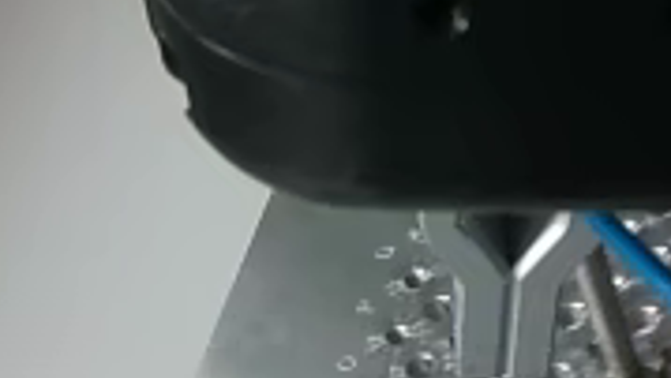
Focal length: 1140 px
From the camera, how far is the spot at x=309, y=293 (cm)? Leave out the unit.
34.9
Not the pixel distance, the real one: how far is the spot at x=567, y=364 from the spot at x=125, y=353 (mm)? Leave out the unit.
1083
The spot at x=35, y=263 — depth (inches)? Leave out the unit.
58.2
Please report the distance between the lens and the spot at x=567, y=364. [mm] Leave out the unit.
298
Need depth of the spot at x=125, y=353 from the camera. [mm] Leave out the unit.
1327
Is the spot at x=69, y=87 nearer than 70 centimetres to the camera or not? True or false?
False
